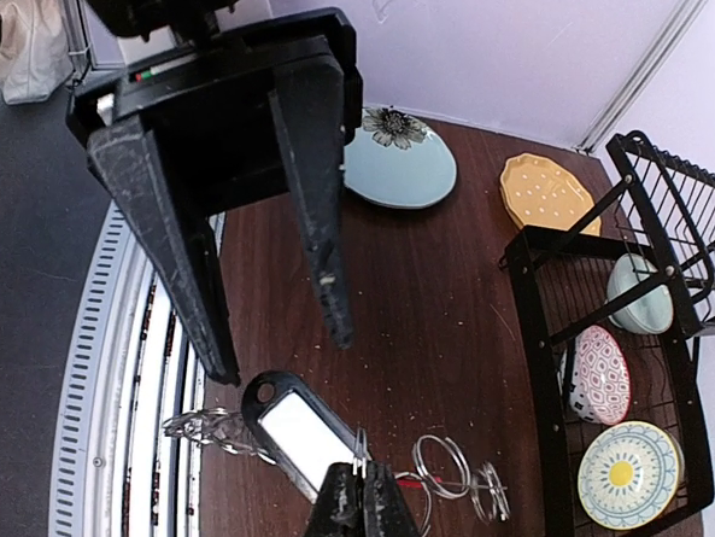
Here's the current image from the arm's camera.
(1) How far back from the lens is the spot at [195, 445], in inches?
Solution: The spot at [195, 445] sits about 13.7 in away.
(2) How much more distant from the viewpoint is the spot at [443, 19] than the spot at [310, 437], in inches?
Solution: About 18.3 in.
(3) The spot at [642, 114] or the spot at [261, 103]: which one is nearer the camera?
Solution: The nearer one is the spot at [261, 103].
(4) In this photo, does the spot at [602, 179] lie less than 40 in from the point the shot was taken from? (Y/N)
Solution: Y
